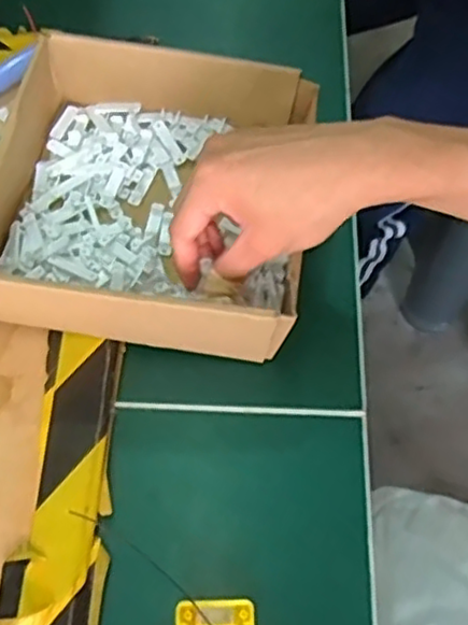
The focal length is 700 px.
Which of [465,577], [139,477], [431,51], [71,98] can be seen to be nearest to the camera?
[139,477]

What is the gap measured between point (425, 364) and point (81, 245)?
909 millimetres

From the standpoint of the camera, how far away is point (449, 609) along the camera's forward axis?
0.474 meters

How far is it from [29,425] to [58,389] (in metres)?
0.029

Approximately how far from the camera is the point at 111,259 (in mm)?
473

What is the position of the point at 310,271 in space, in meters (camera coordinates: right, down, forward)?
(0.052, -0.028, 0.483)

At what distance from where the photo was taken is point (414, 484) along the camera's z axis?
120.4 centimetres

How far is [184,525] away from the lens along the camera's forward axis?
0.424 meters

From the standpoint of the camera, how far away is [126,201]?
1.689 feet

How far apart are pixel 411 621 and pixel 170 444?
0.207 metres

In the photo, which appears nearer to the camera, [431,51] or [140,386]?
[140,386]

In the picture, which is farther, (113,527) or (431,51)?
(431,51)

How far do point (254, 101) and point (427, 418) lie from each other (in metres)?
0.859

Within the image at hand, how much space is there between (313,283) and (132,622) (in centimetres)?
24.2

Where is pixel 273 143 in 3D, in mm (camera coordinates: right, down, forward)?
(22, -95, 394)

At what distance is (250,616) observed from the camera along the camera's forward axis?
38.6 cm

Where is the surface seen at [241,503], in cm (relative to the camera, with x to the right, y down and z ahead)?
(0.4, 11.8, 43.2)

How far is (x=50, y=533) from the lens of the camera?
0.404 metres

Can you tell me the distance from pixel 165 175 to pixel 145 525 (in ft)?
0.839

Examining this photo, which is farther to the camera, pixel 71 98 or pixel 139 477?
pixel 71 98

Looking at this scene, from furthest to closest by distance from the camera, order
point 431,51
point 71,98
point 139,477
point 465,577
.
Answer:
point 431,51
point 71,98
point 465,577
point 139,477

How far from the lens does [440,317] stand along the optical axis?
1.298m

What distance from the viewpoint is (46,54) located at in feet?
1.689
